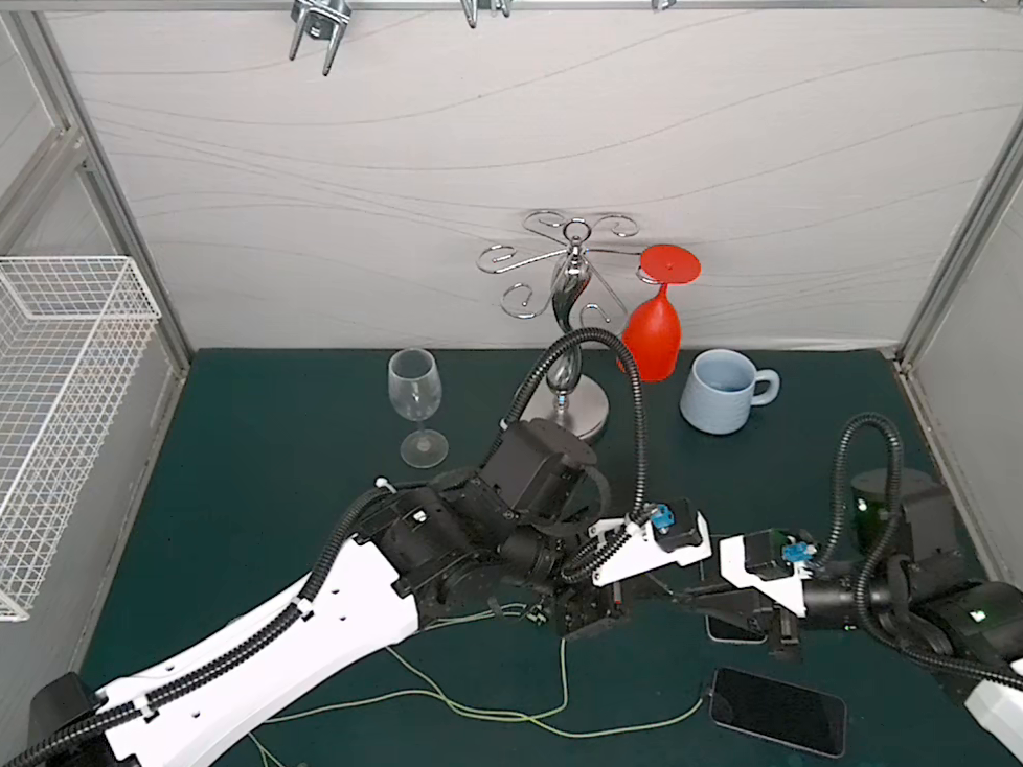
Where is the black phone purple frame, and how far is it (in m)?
(733, 702), 0.882 m
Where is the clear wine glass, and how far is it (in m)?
(413, 376), 0.990 m
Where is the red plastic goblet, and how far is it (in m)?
(652, 331), 0.986 m
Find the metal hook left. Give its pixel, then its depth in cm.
(318, 10), 81.4 cm
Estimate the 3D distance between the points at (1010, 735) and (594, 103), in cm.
77.6
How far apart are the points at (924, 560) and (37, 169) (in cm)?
99.9
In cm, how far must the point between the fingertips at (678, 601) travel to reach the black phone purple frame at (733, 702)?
27.5
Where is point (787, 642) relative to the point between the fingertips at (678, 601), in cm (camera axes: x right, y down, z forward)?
7.1, 1.5, -7.5
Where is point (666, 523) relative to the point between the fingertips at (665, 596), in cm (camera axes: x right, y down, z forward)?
-2.1, -7.9, -11.3
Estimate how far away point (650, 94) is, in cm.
93.8
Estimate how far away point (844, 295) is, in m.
1.182
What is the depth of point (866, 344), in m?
1.253
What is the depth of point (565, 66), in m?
0.910
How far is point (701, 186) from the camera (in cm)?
103.9
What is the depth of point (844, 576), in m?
0.619
